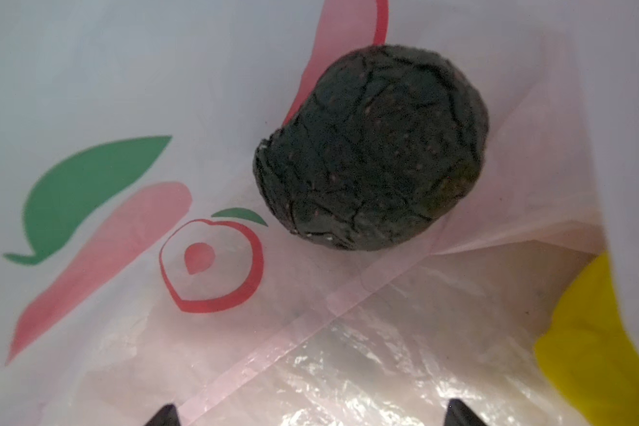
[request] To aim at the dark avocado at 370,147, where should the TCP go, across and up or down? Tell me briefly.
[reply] The move is 1.8 centimetres right and 6.6 centimetres up.
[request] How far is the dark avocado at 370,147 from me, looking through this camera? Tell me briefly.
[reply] The camera is 9.2 centimetres from the dark avocado at 370,147.
